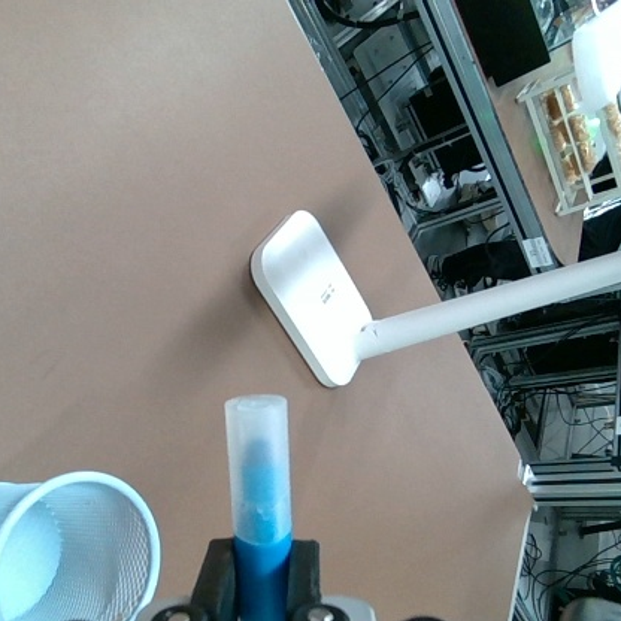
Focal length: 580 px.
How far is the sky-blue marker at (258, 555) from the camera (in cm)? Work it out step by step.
True size ≈ 1.4 cm
Edge pixels: (236, 557), (290, 554)
Size in the image = √((290 - 236)² + (557 - 554)²) = 54 px
Depth = focal length × true size / size in the image = 580 × 1.4 / 54 = 15.0 cm
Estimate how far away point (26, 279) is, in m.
0.373
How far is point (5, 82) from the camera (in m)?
0.384
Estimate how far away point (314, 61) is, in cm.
68.3
